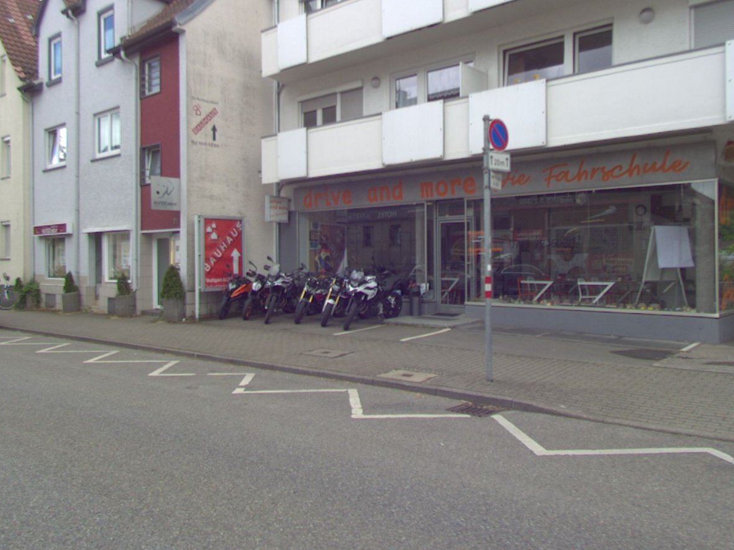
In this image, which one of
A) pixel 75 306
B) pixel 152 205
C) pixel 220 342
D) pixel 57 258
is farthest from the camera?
pixel 57 258

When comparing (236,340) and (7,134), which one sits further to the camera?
(7,134)

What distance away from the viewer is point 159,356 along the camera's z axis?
11276 mm

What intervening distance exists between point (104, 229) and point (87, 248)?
1.18 metres

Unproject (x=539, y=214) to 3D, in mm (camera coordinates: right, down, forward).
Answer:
(5059, -1737, 18065)

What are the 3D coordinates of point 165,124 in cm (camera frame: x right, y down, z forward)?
(-530, -387, 1599)

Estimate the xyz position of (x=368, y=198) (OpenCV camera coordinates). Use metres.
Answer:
(0.03, -1.81, 14.89)

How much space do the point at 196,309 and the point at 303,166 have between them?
434 cm

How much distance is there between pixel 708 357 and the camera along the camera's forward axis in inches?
351

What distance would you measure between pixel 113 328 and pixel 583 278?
11.6 metres

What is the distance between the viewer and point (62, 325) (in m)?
16.3

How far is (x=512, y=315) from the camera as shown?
41.6 ft

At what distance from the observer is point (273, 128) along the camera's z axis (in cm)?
1731

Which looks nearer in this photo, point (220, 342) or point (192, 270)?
point (220, 342)

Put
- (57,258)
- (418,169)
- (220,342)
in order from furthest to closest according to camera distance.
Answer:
(57,258) > (418,169) > (220,342)

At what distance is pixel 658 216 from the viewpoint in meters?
15.9

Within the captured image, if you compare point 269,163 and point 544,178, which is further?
point 269,163

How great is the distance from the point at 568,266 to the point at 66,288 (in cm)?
1504

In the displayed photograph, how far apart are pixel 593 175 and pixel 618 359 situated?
3.87 meters

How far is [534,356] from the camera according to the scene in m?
9.47

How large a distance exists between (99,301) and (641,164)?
15.0 metres

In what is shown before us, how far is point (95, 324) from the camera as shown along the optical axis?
1637 centimetres

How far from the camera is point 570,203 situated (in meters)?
14.6
